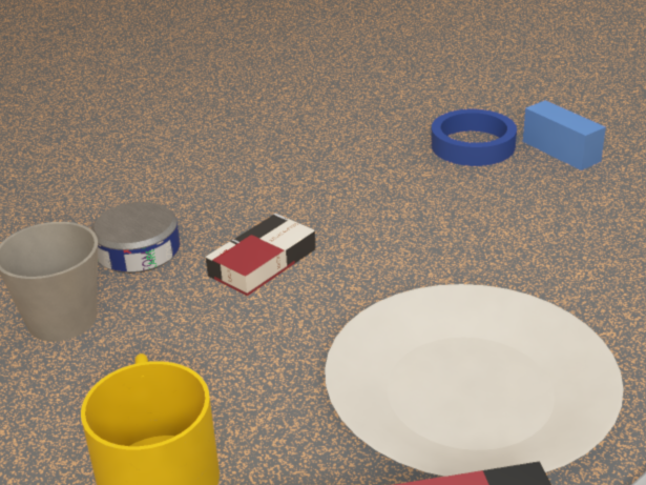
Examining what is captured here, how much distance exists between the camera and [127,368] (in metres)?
0.707

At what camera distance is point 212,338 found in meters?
0.855

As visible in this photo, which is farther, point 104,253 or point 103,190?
point 103,190

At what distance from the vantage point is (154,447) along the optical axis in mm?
640

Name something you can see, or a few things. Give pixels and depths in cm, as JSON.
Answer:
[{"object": "mug", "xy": [148, 419], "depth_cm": 73.9}, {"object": "block", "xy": [563, 135], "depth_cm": 108.1}, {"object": "cup", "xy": [56, 295], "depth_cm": 82.1}, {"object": "can", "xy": [137, 237], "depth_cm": 93.2}]

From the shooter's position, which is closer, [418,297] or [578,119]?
[418,297]

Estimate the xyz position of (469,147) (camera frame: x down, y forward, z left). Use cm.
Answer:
(-10.5, 108.4, -16.3)

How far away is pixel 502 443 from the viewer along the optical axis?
2.400 ft

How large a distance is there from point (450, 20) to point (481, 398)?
841mm

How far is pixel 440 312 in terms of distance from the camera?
85.1 cm

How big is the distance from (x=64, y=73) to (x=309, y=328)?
689 millimetres

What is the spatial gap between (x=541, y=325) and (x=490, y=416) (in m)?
0.112

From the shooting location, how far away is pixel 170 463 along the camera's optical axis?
25.70 inches

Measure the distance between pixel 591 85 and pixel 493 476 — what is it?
2.522ft

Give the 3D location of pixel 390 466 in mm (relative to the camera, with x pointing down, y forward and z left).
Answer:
(166, 721, -50)

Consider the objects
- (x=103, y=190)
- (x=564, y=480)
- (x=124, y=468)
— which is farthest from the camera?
(x=103, y=190)

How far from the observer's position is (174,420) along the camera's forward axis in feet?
2.428

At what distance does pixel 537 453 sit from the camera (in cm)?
71.0
